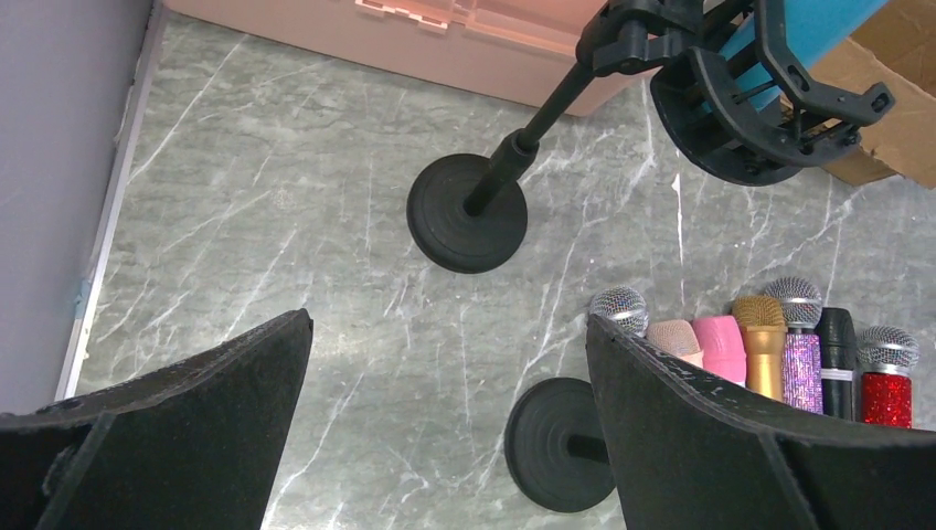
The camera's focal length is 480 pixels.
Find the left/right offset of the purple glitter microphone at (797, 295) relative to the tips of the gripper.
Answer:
Something like 12.8 in to the right.
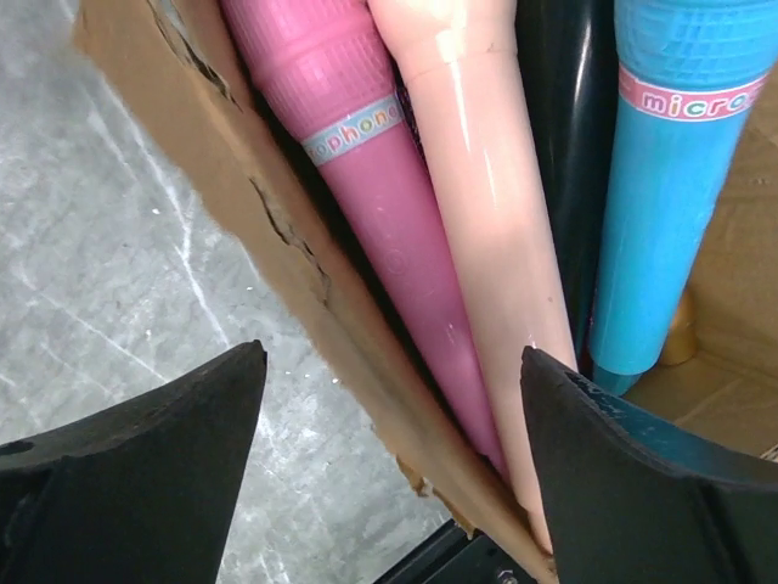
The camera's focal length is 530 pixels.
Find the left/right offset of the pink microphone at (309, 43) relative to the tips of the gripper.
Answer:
Something like 1.0 in to the left.
